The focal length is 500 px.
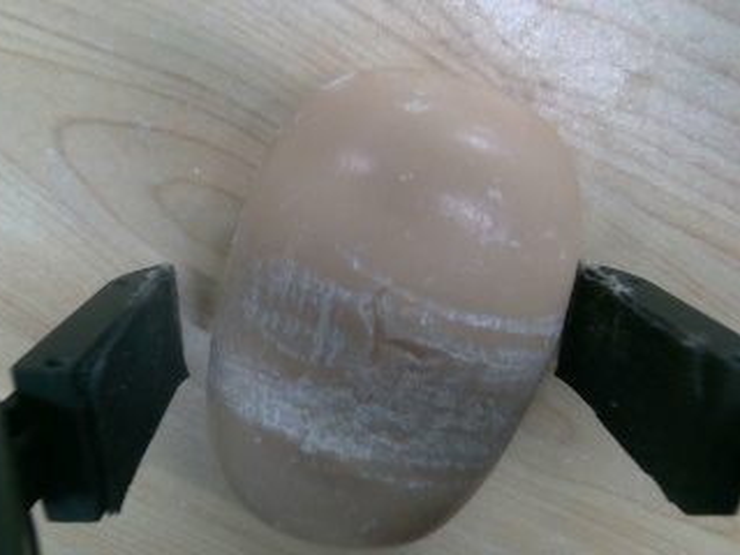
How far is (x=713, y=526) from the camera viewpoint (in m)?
0.120

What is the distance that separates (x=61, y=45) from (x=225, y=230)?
4.4 centimetres

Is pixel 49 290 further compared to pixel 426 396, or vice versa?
pixel 49 290

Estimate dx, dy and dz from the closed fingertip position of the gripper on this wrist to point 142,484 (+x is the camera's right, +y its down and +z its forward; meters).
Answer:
(-0.059, 0.044, 0.008)

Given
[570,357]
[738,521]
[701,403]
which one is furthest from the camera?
[738,521]

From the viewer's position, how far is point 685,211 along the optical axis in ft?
0.321

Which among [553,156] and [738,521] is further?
[738,521]

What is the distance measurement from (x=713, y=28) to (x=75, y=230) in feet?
0.405

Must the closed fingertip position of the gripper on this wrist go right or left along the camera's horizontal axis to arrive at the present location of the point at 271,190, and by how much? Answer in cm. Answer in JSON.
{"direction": "left", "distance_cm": 1.7}

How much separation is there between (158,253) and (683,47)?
10.4 cm

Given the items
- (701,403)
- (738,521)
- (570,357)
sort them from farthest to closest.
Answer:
(738,521)
(570,357)
(701,403)

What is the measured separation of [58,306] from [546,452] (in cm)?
11.3

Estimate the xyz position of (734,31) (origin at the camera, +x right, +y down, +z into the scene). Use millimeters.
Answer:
(61, -42, 88)

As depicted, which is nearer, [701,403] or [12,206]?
[701,403]

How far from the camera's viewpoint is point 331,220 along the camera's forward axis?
6.8 centimetres

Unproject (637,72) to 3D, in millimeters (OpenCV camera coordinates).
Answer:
(47, -36, 90)

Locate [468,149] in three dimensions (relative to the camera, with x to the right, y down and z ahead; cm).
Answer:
(1.3, -1.7, 6.8)

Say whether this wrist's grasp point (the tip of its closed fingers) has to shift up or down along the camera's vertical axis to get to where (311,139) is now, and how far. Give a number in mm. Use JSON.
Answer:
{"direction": "up", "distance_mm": 26}

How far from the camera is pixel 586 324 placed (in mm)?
84

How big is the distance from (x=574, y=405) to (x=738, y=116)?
0.208 feet

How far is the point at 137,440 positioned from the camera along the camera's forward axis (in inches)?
2.85

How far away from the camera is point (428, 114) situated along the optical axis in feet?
0.224

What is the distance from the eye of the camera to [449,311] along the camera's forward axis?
0.233ft

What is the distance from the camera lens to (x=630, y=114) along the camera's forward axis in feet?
0.302

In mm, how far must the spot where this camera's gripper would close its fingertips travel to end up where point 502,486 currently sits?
51

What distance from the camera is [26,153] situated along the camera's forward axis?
95 millimetres

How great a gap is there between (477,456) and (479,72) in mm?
65
